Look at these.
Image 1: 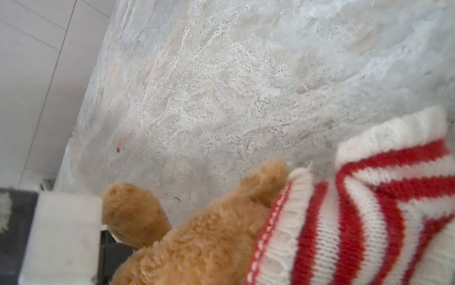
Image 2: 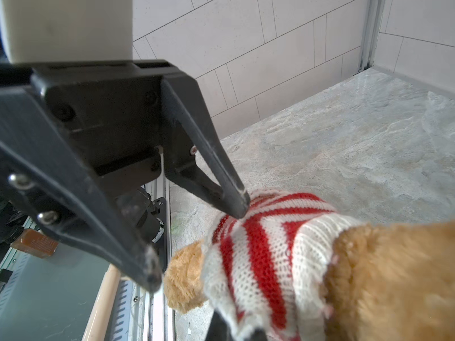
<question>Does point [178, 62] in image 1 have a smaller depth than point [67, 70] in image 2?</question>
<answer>No</answer>
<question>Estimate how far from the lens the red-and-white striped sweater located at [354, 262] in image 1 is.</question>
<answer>Approximately 4 in</answer>
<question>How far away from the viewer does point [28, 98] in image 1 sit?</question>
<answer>Approximately 20 in</answer>
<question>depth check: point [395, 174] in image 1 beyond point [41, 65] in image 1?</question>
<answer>No</answer>
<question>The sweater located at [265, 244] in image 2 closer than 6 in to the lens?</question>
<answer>Yes</answer>
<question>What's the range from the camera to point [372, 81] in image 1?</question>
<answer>Approximately 7 in</answer>
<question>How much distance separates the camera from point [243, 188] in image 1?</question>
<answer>Approximately 6 in</answer>
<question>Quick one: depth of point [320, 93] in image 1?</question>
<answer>Approximately 8 in</answer>
